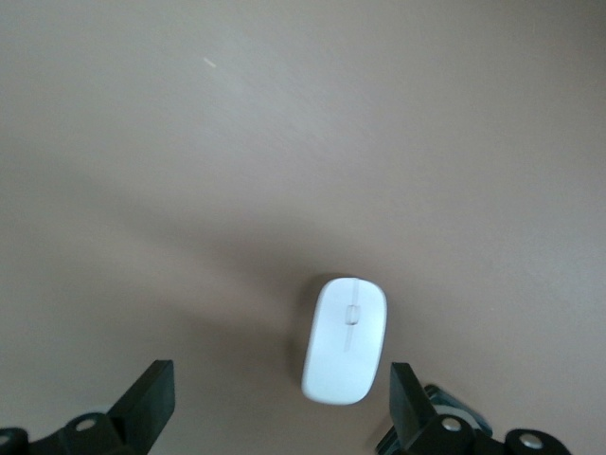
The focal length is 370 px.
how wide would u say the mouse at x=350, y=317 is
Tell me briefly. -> The mouse at x=350, y=317 is approximately 5.9 centimeters in width.
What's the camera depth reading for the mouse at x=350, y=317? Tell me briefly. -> Seen from the camera, the mouse at x=350, y=317 lies at a depth of 29.3 centimeters.
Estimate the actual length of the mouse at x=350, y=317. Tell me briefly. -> At its longest, the mouse at x=350, y=317 measures roughly 10.6 centimeters.
